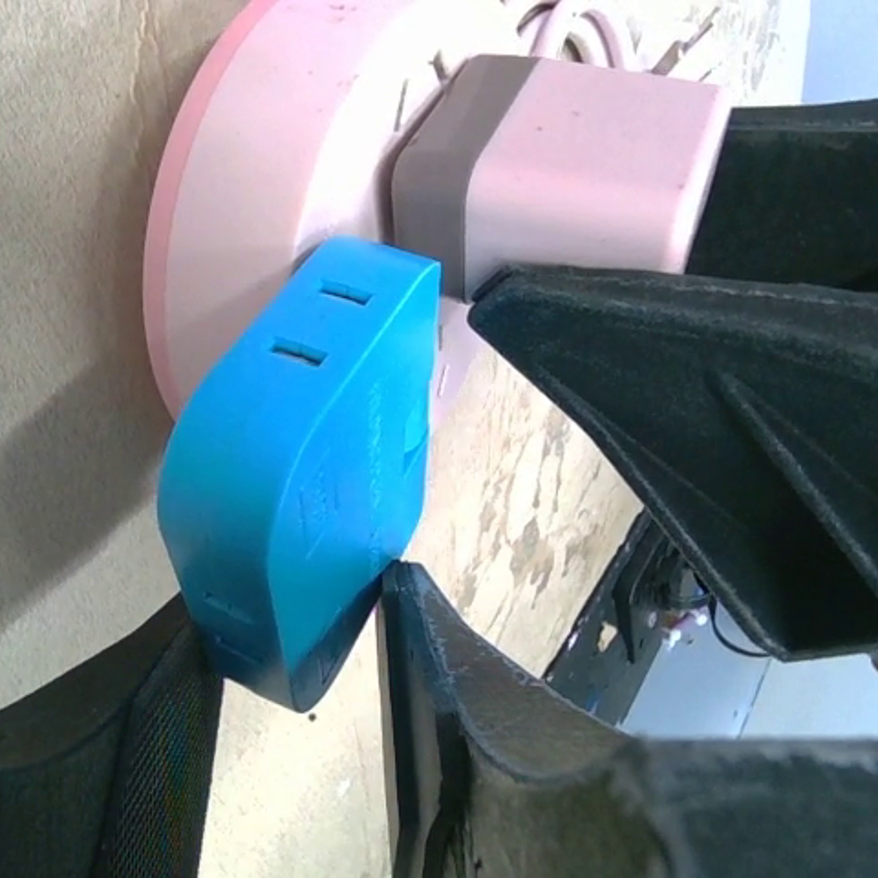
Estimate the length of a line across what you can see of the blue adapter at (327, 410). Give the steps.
Actual size ≈ 6.1 cm
Endpoints: (208, 650), (407, 253)
Size in the image = √((407 - 208)² + (650 - 253)²) = 444 px
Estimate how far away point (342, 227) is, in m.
0.118
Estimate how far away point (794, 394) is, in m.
0.108
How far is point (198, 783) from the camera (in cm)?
10.9
